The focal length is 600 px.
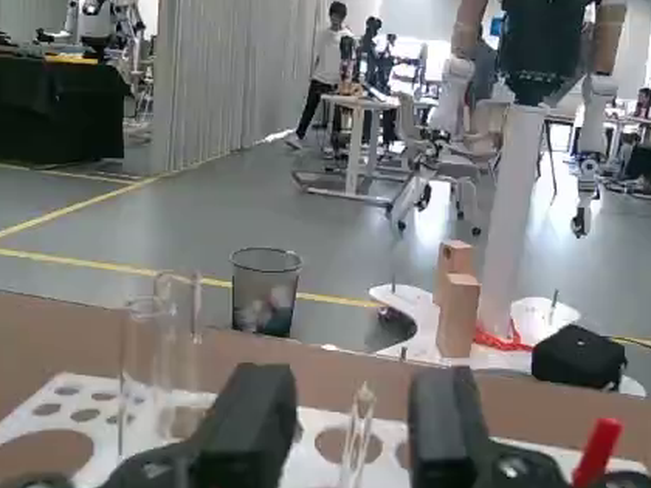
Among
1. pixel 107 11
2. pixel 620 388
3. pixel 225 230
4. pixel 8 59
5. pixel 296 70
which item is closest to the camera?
pixel 620 388

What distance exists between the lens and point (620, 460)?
36.4 cm

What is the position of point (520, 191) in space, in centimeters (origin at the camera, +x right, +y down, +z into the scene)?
(65.0, -17.6, 194.3)

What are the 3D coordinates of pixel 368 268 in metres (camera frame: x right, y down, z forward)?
(0.220, 0.122, 3.038)

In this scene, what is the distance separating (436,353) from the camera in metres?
1.92

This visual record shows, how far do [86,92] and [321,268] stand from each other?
267.5 centimetres

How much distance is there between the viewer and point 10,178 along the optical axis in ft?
13.73

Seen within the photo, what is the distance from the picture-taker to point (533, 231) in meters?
4.11

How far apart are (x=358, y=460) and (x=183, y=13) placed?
4870mm

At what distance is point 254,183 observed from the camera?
15.610 ft

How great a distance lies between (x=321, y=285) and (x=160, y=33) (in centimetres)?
279.8

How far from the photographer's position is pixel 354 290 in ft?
8.98

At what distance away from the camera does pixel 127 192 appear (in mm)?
4096

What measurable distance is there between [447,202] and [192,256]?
2410mm

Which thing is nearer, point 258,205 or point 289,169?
point 258,205

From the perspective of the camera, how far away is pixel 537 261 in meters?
3.41

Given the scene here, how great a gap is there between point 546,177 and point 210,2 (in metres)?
3.93

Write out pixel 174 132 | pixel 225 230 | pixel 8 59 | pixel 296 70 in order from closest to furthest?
pixel 225 230, pixel 8 59, pixel 174 132, pixel 296 70

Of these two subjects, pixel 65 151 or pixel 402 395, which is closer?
pixel 402 395

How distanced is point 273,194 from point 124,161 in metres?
1.48

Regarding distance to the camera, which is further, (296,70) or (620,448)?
(296,70)

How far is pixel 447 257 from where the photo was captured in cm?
219.4

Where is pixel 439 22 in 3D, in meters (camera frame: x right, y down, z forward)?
(1.315, -2.569, 6.688)
